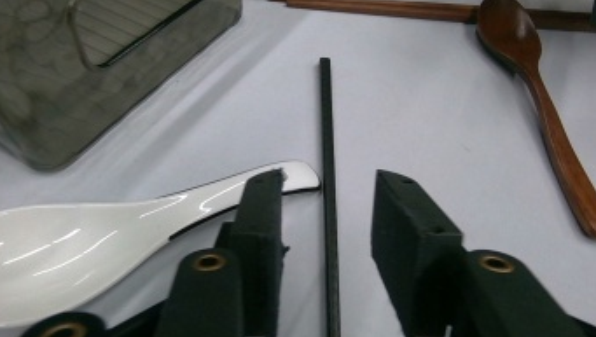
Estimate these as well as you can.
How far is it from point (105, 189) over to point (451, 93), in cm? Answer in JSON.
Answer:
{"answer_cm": 19.1}
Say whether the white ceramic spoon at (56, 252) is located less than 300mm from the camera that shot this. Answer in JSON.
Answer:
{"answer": true}
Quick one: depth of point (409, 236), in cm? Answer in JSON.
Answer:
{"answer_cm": 7.8}
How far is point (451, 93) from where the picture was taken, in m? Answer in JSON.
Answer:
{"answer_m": 0.225}
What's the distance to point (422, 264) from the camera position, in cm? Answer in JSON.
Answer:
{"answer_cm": 7.4}
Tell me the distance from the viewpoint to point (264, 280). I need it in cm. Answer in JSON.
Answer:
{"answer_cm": 7.6}
